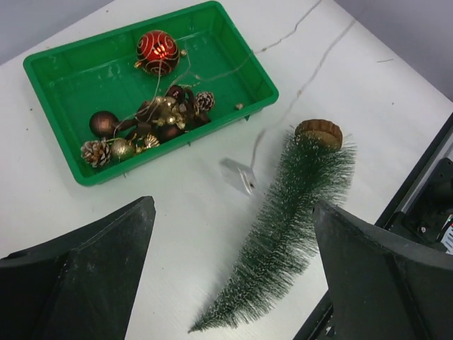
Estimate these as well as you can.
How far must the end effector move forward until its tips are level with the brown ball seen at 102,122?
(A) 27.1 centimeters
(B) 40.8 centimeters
A
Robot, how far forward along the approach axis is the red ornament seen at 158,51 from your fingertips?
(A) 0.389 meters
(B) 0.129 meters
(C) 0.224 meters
A
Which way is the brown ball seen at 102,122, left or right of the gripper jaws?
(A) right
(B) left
B
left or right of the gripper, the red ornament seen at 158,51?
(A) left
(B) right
A
